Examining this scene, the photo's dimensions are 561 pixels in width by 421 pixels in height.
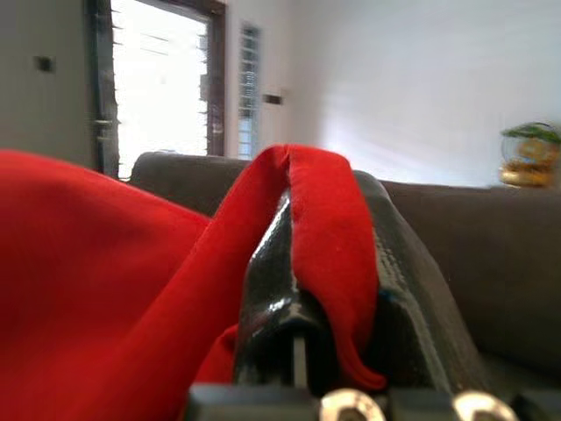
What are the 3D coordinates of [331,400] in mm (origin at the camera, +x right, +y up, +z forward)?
(9, -34, 60)

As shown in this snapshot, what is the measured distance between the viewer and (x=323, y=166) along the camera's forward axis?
0.071 metres

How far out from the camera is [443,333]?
75mm

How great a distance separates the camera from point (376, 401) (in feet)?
0.205

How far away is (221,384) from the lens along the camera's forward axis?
0.087m

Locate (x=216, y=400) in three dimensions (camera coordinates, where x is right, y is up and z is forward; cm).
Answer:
(-1.0, -3.1, 5.5)

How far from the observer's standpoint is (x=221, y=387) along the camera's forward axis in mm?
58

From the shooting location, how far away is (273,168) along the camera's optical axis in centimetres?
8.2

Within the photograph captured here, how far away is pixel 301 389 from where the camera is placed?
59 millimetres

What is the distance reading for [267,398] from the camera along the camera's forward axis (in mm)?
57

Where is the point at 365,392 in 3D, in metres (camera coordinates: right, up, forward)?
(0.019, -0.042, 0.077)

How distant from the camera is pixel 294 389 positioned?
5.9 cm
